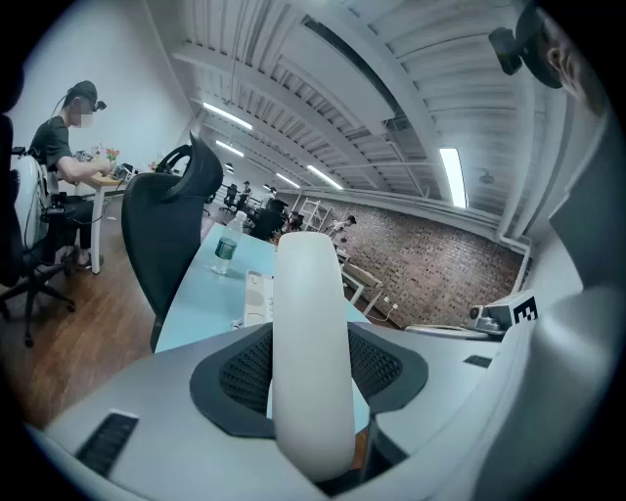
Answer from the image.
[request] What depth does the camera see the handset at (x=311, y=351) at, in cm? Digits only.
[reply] 8
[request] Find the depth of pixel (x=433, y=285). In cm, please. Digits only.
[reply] 258
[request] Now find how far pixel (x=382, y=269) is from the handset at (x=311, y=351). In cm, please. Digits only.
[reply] 383
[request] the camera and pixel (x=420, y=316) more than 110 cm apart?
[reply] yes
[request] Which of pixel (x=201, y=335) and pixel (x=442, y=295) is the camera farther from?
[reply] pixel (x=442, y=295)
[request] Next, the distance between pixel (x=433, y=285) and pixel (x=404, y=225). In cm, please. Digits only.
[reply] 163
